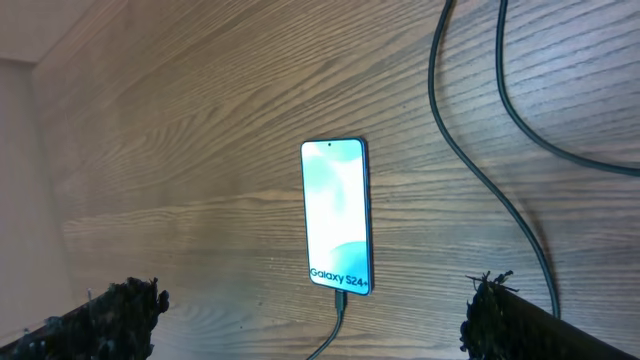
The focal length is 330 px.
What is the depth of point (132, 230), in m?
0.60
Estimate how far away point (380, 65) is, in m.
0.30
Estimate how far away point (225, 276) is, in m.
0.46
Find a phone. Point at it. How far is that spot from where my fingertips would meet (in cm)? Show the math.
Where the fingertips would meet: pixel (316, 297), depth ≈ 9.5 cm
Phone: pixel (334, 158), depth ≈ 32.6 cm
Ahead = object depth - fingertip depth = 32.6 - 9.5 = 23.1 cm
Right of the fingertips ≈ 1.8 cm
Down from the fingertips ≈ -5.5 cm
Distance = sqrt(ahead^2 + right^2 + down^2) = sqrt(23.1^2 + 1.8^2 + (-5.5)^2) = 23.8 cm
